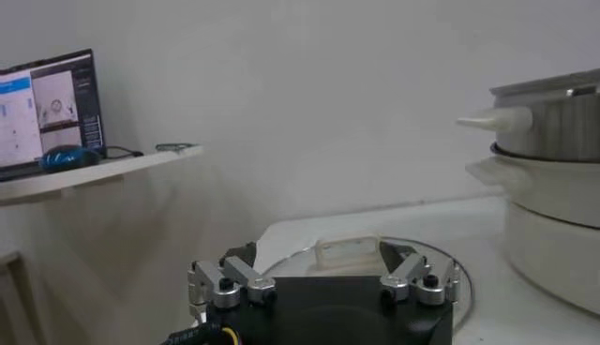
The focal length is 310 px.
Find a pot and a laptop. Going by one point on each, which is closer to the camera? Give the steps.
Pot: at (542, 117), depth ≈ 27.6 cm
Laptop: at (49, 87), depth ≈ 71.0 cm
Compare the depths: 27.6 < 71.0
Closer to the camera: pot
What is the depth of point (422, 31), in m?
0.613
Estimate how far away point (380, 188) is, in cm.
69.1
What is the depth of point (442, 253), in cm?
44.5
